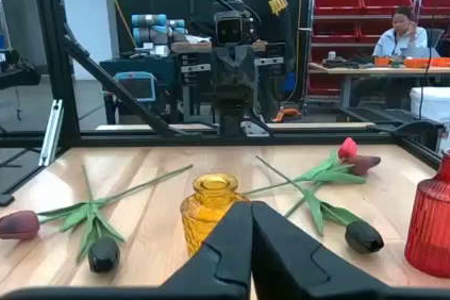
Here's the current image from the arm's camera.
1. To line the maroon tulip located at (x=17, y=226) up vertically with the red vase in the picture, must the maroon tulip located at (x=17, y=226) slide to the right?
yes
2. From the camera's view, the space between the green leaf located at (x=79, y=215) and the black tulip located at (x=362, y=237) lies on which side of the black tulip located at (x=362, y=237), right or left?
left
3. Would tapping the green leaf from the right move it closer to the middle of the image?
no
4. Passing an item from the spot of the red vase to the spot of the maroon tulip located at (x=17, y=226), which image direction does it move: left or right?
left
